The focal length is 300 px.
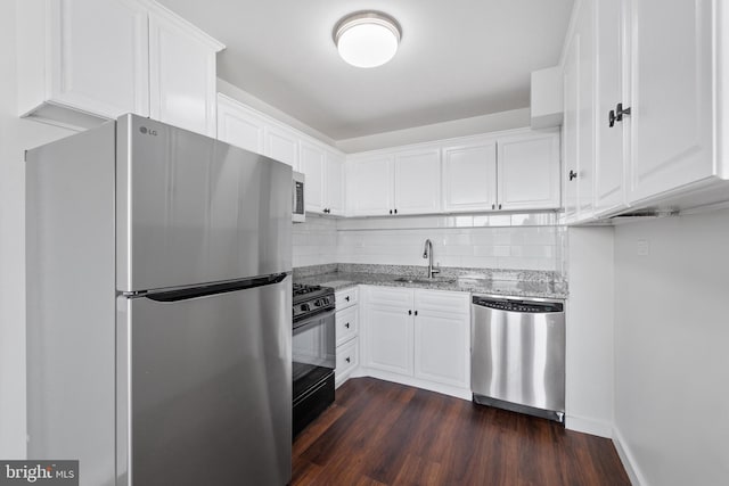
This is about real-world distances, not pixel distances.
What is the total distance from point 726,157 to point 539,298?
202 centimetres

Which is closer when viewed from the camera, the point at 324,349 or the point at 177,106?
the point at 177,106

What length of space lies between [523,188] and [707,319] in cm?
172

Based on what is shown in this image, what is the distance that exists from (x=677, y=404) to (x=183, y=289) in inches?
80.4

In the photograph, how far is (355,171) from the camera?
133 inches

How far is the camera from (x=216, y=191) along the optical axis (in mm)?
1187

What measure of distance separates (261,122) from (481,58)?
1.66m

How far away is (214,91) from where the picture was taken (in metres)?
1.85

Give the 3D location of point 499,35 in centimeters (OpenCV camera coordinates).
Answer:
(83, -128, 187)

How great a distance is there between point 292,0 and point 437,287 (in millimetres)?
2263

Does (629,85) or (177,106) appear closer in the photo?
(629,85)

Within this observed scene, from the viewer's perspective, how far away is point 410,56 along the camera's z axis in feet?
6.78

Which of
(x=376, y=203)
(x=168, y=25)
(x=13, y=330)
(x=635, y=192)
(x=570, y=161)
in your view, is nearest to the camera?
(x=635, y=192)

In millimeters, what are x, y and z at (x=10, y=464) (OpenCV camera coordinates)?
(-1529, 960, 1310)

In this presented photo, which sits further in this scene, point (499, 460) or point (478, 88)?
point (478, 88)

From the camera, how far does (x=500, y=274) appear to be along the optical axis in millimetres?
3008

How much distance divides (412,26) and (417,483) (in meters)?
2.61

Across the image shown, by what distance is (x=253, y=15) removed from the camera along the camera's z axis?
66.9 inches

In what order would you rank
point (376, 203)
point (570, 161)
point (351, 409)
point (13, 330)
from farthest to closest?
point (376, 203) → point (351, 409) → point (570, 161) → point (13, 330)

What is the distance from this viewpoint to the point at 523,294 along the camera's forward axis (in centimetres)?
232

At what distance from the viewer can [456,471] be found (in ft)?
5.78

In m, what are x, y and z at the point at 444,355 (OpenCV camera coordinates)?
(0.70, 0.99, 2.65)

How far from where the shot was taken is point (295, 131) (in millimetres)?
2662
